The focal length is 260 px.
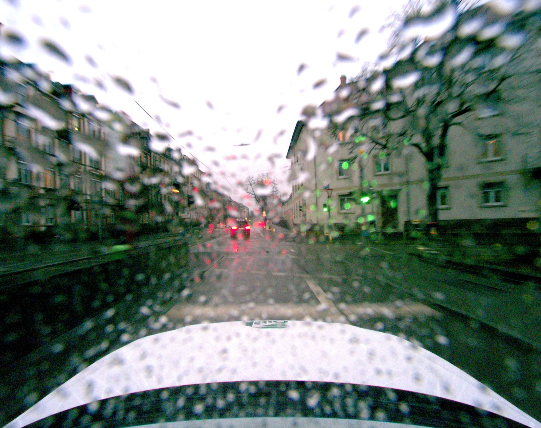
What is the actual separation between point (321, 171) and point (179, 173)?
52.4m

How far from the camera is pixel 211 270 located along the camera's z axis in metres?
8.36

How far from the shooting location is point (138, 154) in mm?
5100

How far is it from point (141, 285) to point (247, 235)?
1969 centimetres

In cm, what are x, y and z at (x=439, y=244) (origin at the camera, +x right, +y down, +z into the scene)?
(921, 169, 1457)

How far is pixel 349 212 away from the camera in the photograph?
22.8 m

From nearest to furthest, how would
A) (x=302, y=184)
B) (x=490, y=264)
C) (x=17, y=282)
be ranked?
(x=17, y=282), (x=490, y=264), (x=302, y=184)

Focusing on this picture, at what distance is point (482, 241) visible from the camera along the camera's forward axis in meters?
14.2

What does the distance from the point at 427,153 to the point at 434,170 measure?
13.5 ft

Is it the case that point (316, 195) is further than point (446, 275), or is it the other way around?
point (316, 195)

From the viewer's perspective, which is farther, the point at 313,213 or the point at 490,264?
the point at 313,213

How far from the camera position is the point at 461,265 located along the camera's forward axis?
7.66 metres

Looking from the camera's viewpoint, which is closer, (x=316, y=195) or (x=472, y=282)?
(x=472, y=282)

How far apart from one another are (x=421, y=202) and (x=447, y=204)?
166 cm

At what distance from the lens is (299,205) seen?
1156 inches

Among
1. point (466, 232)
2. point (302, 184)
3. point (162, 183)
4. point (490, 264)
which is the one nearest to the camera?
point (490, 264)

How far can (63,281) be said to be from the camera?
3118 millimetres

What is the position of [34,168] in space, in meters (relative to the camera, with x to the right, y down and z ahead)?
(-22.87, -4.36, 24.77)

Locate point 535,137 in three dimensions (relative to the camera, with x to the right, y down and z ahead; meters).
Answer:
(16.46, -4.64, 16.93)

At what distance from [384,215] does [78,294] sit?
22544mm

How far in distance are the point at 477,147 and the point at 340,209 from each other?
1024cm

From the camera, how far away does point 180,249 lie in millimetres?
7454

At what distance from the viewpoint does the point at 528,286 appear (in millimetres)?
5443
